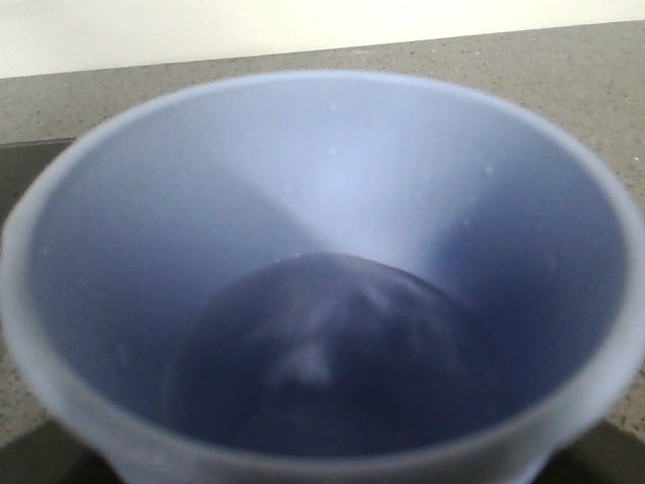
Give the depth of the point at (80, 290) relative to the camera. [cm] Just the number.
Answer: 8.5
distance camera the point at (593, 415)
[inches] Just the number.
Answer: 2.5
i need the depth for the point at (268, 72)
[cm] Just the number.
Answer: 35.2
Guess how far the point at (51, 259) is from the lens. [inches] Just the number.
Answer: 3.1
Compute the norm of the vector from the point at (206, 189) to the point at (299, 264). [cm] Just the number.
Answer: 3.4
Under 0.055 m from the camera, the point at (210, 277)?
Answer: Nope.
